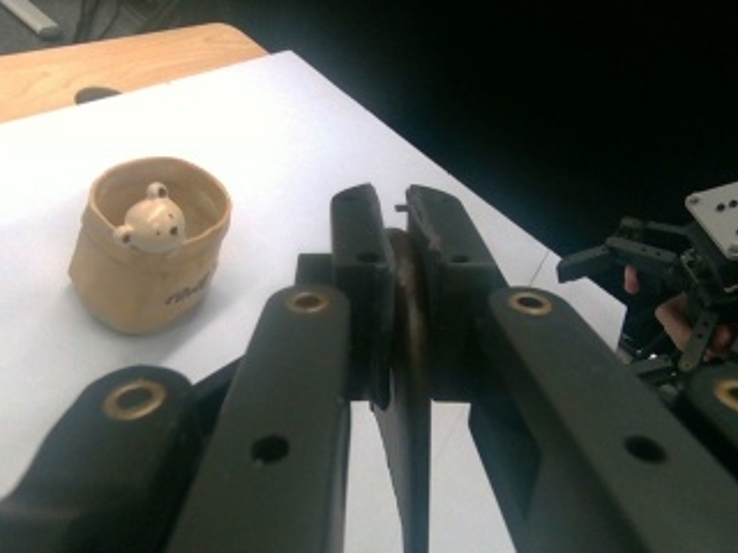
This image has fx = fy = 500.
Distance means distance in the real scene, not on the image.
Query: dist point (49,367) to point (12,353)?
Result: About 20 mm apart.
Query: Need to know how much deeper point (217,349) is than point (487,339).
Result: It's 240 mm deeper.
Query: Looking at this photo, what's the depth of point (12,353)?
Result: Close to 264 mm.
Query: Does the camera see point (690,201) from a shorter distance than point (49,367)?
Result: no
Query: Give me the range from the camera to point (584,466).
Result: The camera is 53 mm from point (584,466).
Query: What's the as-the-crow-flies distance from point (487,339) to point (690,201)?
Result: They're about 320 mm apart.
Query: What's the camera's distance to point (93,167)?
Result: Depth: 368 mm.
